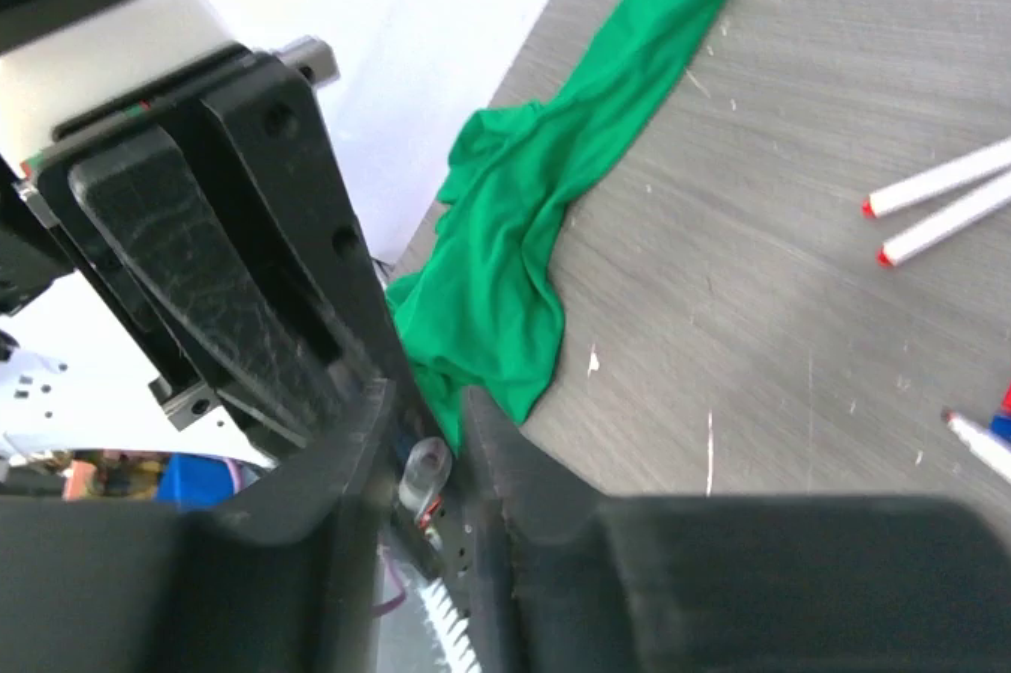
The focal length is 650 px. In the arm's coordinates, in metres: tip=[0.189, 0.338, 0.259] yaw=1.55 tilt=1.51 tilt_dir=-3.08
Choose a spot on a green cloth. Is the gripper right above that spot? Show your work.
Green cloth: at (530, 241)
Going straight down, the gripper lands at: (877, 559)
Error right in the image ~ -0.148 m
Error up in the image ~ 0.265 m
Image right, in the arm's axes = (cos(yaw), sin(yaw)) = (cos(1.55), sin(1.55)) = (0.021, 1.000)
Image up, in the arm's axes = (-sin(yaw), cos(yaw)) = (-1.000, 0.021)
Move = error right * image right + error up * image up = -0.148 * (0.021, 1.000) + 0.265 * (-1.000, 0.021) = (-0.268, -0.142) m
Goal = tip + move = (0.189, 0.338) + (-0.268, -0.142) = (-0.079, 0.196) m
Distance to move = sqrt((-0.268)**2 + (-0.142)**2) = 0.303 m
Lined up (within 0.02 m)? 0.303 >= 0.02, so no
